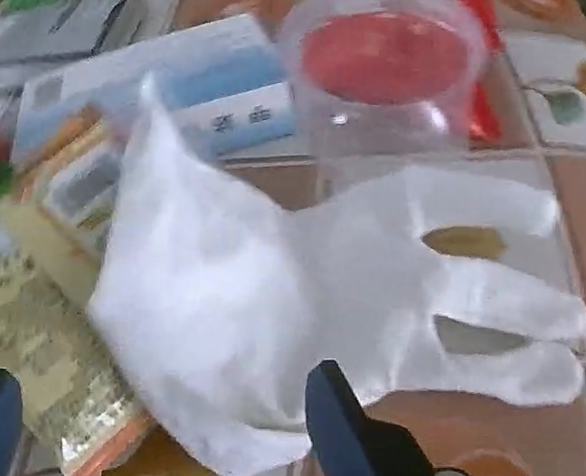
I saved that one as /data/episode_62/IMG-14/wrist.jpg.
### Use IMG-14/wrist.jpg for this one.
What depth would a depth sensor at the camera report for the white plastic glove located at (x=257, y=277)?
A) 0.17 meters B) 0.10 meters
A) 0.17 meters

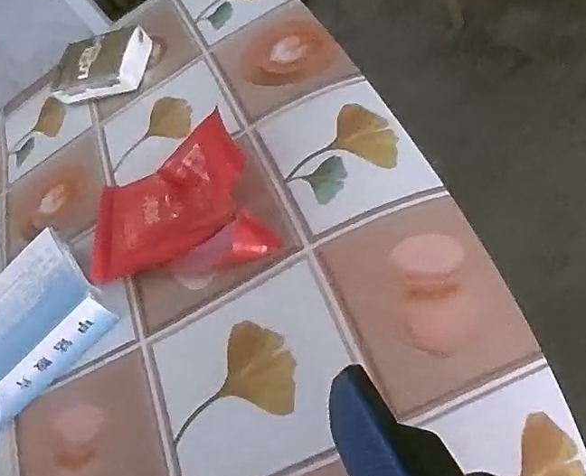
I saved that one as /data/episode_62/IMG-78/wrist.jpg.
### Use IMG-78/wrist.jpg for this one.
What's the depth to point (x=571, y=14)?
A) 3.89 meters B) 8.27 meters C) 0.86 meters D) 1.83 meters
C) 0.86 meters

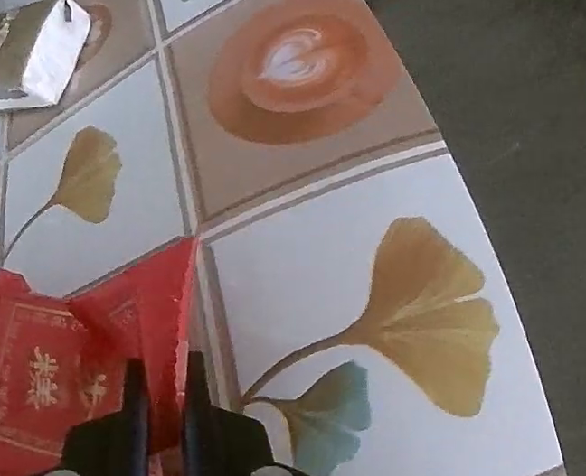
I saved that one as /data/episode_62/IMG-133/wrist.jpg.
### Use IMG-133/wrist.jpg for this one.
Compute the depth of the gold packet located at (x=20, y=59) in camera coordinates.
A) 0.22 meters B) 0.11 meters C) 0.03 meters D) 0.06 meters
A) 0.22 meters

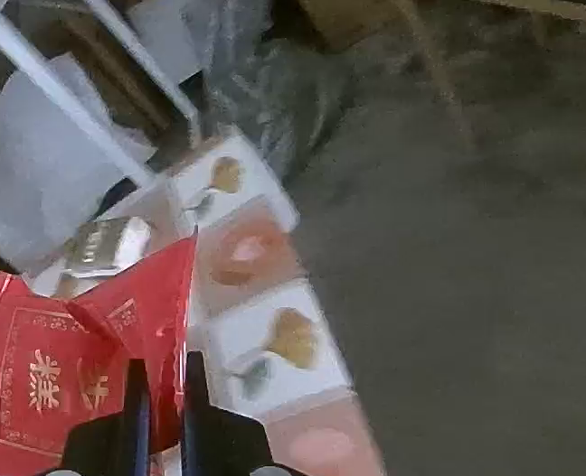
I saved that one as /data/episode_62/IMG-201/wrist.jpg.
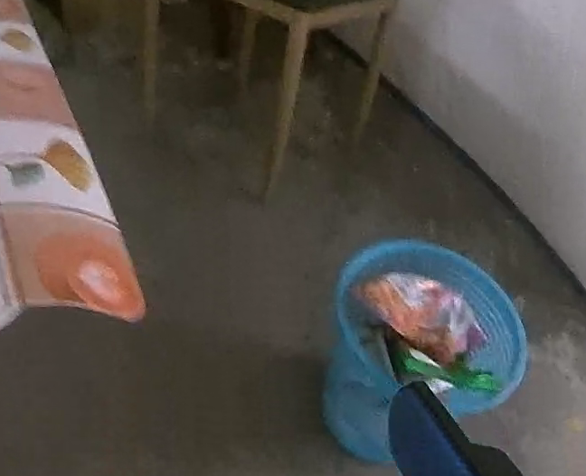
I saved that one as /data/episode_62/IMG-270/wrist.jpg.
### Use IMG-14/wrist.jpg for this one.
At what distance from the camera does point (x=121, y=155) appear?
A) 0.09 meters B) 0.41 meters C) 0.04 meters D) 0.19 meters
D) 0.19 meters

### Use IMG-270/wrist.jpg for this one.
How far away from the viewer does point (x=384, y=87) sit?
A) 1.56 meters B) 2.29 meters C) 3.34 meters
A) 1.56 meters

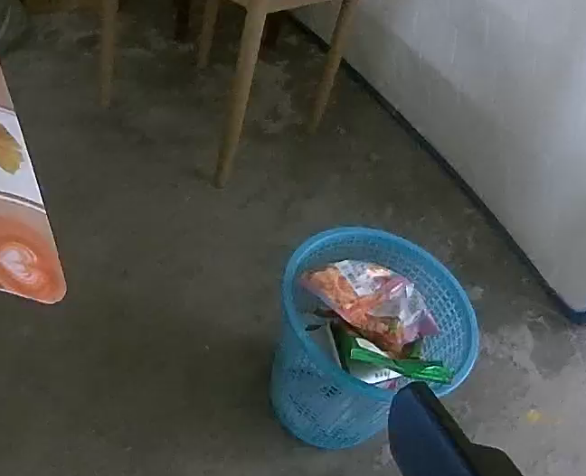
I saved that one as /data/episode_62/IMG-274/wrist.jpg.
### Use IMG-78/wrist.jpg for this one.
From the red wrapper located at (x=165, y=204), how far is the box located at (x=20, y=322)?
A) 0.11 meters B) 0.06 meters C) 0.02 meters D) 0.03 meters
A) 0.11 meters

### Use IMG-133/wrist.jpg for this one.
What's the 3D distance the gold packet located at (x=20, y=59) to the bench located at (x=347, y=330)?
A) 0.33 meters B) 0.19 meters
B) 0.19 meters

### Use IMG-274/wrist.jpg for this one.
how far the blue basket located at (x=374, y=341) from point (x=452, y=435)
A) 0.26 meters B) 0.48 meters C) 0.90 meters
B) 0.48 meters

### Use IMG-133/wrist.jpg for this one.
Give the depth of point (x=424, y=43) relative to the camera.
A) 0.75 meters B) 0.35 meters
A) 0.75 meters

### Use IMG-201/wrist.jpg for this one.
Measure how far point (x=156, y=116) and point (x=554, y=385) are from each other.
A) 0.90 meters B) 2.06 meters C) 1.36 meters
C) 1.36 meters

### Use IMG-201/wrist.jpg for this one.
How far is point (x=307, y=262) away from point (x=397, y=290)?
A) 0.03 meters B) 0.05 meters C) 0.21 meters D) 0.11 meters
C) 0.21 meters

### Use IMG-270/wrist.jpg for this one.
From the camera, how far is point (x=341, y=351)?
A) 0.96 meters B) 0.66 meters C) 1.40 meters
B) 0.66 meters

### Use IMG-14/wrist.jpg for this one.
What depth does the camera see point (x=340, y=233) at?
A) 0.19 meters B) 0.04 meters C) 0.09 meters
A) 0.19 meters

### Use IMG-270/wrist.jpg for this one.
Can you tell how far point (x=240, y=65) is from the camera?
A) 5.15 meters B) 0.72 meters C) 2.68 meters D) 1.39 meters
D) 1.39 meters

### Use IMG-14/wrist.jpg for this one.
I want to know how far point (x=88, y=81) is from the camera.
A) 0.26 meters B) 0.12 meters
A) 0.26 meters

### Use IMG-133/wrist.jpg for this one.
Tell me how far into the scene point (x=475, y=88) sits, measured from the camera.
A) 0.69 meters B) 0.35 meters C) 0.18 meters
A) 0.69 meters

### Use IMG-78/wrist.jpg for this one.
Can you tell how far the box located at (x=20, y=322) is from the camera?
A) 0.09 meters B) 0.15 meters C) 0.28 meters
C) 0.28 meters

